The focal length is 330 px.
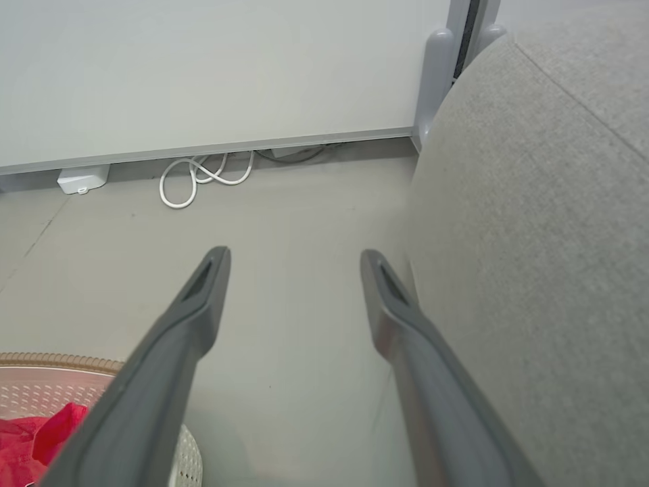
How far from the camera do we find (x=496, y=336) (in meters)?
0.189

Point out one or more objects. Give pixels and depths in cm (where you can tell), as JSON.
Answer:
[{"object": "seat", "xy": [564, 270], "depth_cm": 14.9}, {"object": "small white box", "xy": [82, 179], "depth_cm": 66.4}, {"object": "coiled white cable", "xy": [199, 179]}]

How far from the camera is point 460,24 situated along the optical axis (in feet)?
1.646

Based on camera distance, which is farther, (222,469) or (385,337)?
(222,469)

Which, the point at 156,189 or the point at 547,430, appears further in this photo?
the point at 156,189

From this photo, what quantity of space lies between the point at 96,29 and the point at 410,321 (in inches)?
24.73

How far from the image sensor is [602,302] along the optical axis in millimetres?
131

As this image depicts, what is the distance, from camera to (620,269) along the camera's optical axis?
12.8 cm

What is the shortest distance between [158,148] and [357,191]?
39.6 centimetres

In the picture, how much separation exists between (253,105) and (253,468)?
1.764 ft

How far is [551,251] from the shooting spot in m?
0.157

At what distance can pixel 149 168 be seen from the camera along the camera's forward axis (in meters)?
0.721

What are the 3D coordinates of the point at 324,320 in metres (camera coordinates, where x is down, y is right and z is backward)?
(0.107, 0.000, -0.465)

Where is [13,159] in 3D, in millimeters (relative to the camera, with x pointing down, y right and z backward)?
(-174, -641, -613)

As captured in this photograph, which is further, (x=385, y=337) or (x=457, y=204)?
(x=457, y=204)

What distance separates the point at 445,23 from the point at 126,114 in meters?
0.552

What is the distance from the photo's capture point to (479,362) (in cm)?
20.9

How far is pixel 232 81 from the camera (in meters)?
0.537
